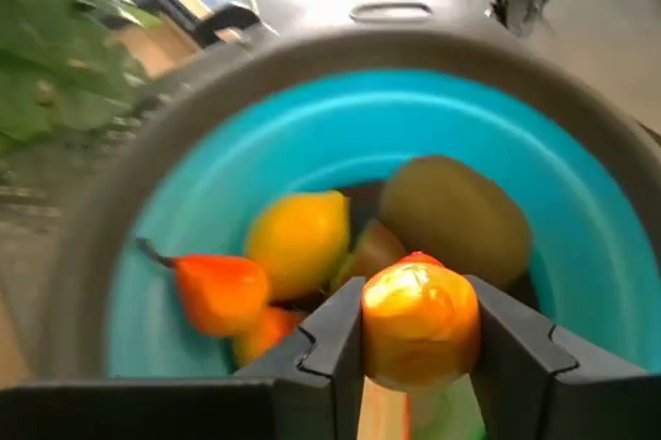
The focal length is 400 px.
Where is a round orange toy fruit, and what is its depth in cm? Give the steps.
Position in the image: (419, 308)
Endpoints: (419, 262), (422, 387)
Span in pixels = sqrt((422 - 419)**2 + (387 - 262)**2) = 125 px
Physical span ~ 2.7 cm
Depth = focal length * physical span / span in pixels = 400 * 2.7 / 125 = 8.6 cm
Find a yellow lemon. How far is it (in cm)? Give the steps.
Position in the image: (300, 233)
Endpoints: (280, 200), (327, 278)
Span in pixels = sqrt((327 - 280)**2 + (278 - 200)**2) = 91 px
Physical span ~ 4.0 cm
Depth = focal length * physical span / span in pixels = 400 * 4.0 / 91 = 17.6 cm
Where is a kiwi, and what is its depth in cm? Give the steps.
Position in the image: (453, 216)
Endpoints: (389, 182), (530, 252)
Span in pixels = sqrt((530 - 389)**2 + (252 - 182)**2) = 157 px
Physical span ~ 6.6 cm
Depth = focal length * physical span / span in pixels = 400 * 6.6 / 157 = 16.8 cm
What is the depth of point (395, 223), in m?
0.167
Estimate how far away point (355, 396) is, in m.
0.081
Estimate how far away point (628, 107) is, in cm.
155.0
